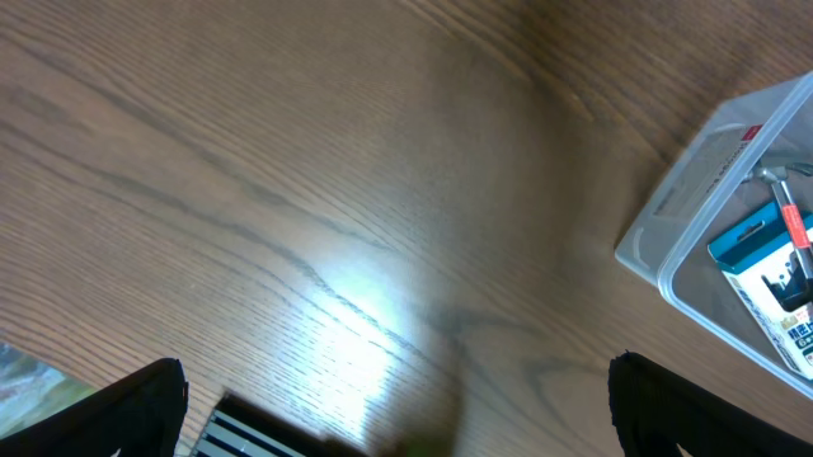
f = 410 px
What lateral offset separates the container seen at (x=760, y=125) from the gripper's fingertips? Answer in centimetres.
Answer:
22.9 cm to the right
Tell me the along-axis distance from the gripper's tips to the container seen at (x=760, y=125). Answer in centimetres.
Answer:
19.8 cm
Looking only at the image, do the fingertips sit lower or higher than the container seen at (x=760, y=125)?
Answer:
lower
